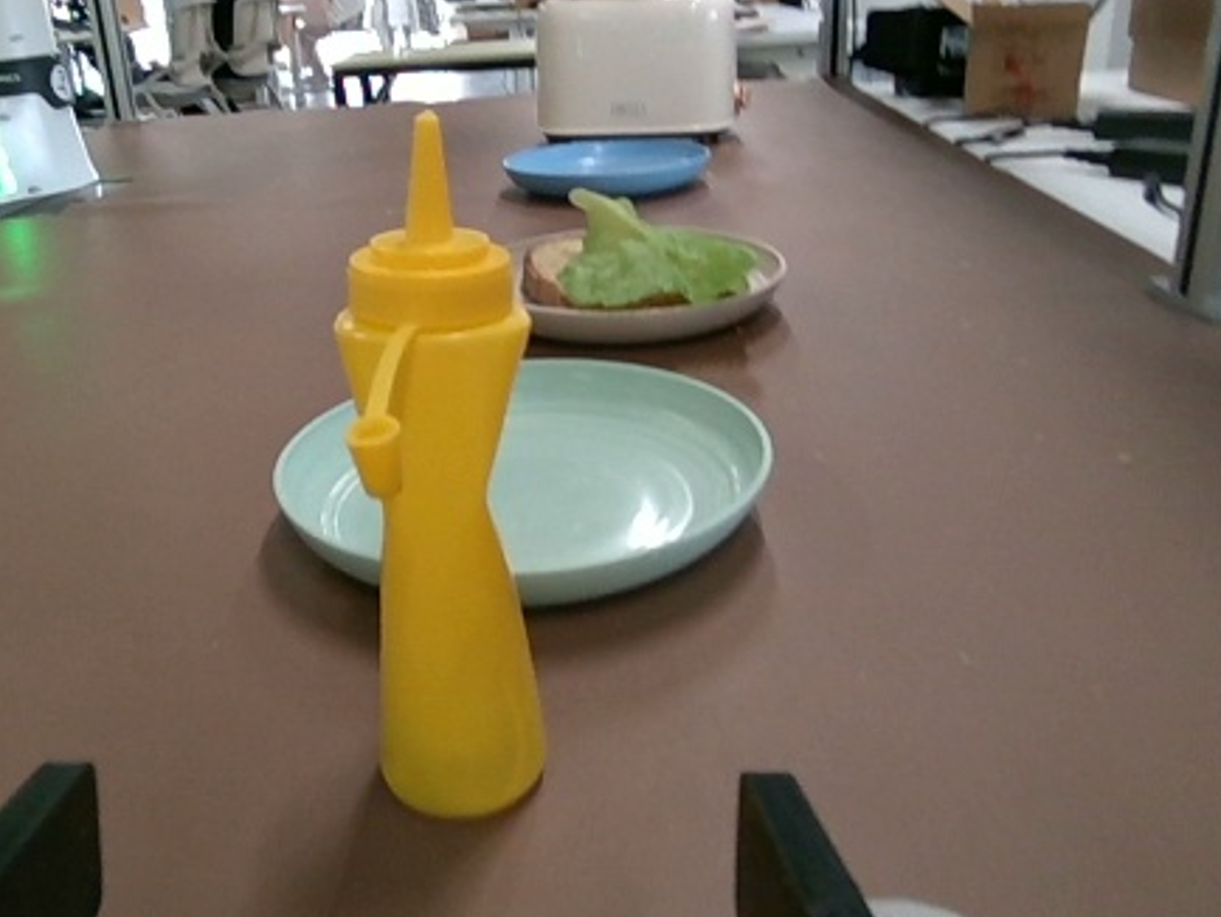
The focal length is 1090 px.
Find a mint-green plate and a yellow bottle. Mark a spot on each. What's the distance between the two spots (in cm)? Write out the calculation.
Mint-green plate: at (634, 468), depth ≈ 45.6 cm
Yellow bottle: at (431, 333), depth ≈ 23.9 cm
Gap in the image plane ≈ 8.4 cm
Depth gap = 45.6 − 23.9 = 21.7 cm
Distance = √(gap in the image plane² + depth gap²) = √(8.4² + 21.7²) = 23.3 cm
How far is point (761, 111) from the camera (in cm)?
146.4
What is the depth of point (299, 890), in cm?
26.8
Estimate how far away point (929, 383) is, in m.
0.545
